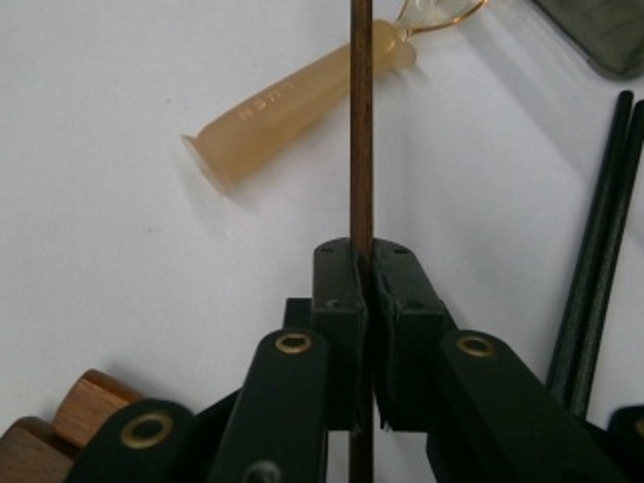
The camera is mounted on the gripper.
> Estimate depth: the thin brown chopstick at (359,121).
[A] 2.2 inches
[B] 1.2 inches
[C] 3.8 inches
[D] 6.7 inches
[C] 3.8 inches
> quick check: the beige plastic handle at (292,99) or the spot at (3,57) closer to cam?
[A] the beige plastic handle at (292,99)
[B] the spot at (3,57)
[A] the beige plastic handle at (292,99)
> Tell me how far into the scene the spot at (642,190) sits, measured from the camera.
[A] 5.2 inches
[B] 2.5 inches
[A] 5.2 inches
